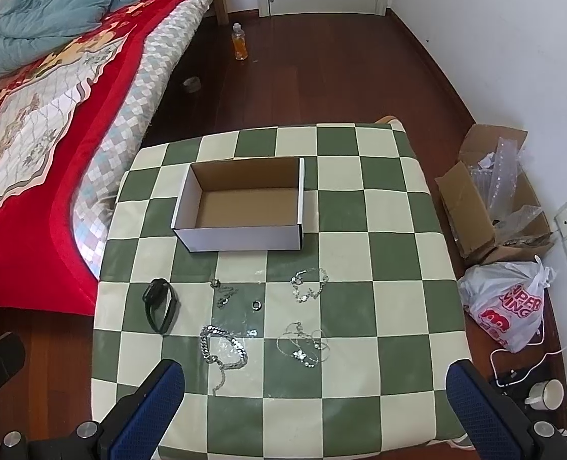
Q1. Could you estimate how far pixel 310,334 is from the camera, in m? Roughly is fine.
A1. roughly 0.40 m

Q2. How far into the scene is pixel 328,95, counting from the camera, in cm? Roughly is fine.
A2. roughly 136 cm

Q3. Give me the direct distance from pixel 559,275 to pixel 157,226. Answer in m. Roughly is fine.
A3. roughly 1.06 m

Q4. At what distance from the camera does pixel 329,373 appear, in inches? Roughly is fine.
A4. roughly 14 in

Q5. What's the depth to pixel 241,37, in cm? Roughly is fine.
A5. roughly 148 cm

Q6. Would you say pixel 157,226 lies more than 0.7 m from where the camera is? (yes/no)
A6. no

